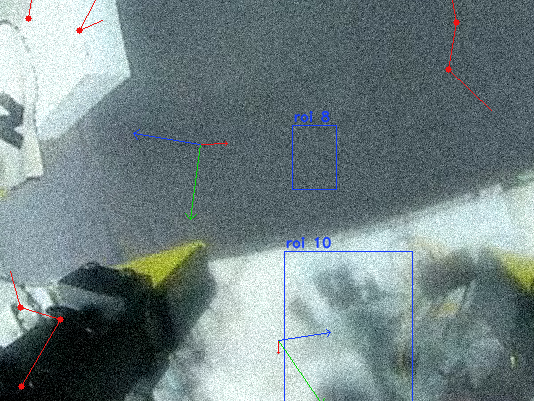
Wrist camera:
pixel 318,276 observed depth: 52 inches
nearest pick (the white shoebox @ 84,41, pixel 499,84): Pixel 499,84
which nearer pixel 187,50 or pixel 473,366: Pixel 187,50
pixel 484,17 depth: 14 inches
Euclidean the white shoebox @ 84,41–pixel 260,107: 14 inches
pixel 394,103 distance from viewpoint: 18 inches
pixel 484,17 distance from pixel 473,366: 39 inches
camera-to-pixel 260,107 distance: 22 inches
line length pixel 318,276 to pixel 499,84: 41 inches
